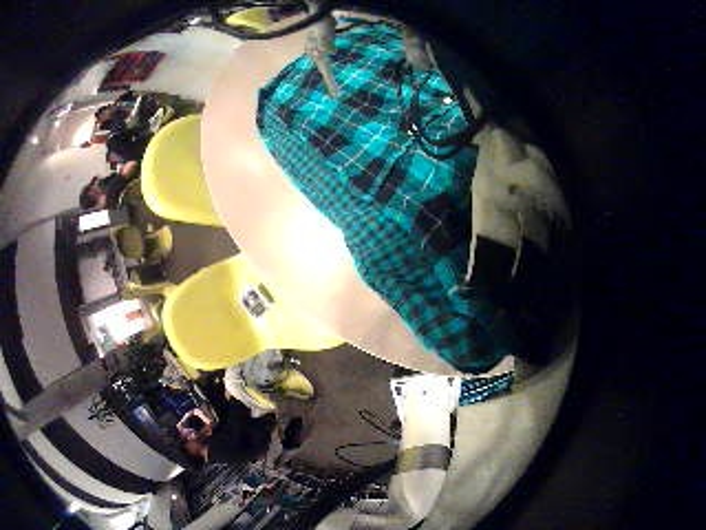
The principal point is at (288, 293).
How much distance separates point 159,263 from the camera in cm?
274.5

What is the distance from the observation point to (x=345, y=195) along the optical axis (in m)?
0.168

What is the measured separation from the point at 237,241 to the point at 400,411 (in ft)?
1.552

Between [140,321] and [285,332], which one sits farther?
[140,321]

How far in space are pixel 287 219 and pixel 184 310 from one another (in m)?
0.631

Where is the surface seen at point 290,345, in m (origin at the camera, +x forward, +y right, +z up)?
(0.738, 0.013, -0.238)

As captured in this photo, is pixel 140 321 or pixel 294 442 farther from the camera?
pixel 140 321

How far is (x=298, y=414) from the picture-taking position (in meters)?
1.272

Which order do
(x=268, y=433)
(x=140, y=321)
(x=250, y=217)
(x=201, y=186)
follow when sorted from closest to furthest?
1. (x=250, y=217)
2. (x=201, y=186)
3. (x=268, y=433)
4. (x=140, y=321)

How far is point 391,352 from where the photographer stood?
0.198 m

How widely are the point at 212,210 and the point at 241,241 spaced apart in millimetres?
243

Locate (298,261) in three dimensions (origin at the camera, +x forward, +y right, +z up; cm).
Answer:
(23.5, 1.7, 4.7)

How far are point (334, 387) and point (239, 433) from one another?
876 millimetres

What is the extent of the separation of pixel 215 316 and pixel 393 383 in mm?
736

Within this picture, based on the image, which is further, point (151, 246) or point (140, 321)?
point (140, 321)

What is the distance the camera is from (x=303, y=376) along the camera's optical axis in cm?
139.6

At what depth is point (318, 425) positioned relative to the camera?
1579 millimetres

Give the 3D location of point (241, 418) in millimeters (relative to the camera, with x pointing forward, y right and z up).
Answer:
(978, -325, -888)

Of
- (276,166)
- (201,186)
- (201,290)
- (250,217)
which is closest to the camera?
(276,166)

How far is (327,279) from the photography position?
0.719 ft

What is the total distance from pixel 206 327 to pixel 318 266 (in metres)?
0.664

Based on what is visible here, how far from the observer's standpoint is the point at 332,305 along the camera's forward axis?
0.228 m

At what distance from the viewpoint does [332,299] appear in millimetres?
225
